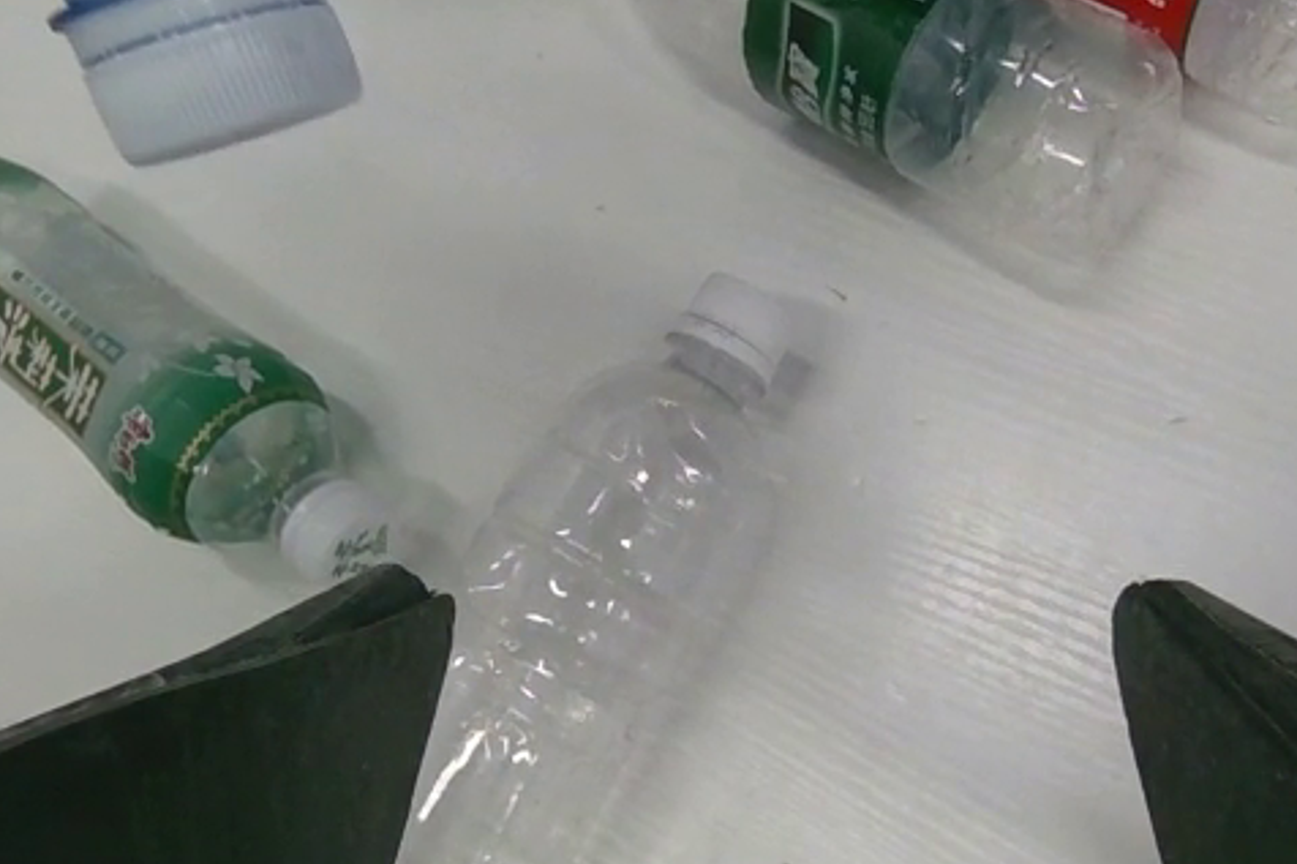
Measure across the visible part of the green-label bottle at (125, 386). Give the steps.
Actual size ≈ 5.4 cm
Endpoints: (76, 443), (197, 305)
Size in the image = √((197 - 76)² + (443 - 305)²) = 184 px
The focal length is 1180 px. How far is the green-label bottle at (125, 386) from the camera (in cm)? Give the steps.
Depth = focal length · actual size / size in the image = 1180 · 5.4 / 184 = 34.6 cm
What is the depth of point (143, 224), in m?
0.445
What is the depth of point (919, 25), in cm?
31.4
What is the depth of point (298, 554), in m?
0.336
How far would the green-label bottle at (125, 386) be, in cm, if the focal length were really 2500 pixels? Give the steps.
Depth = focal length · actual size / size in the image = 2500 · 5.4 / 184 = 73.4 cm
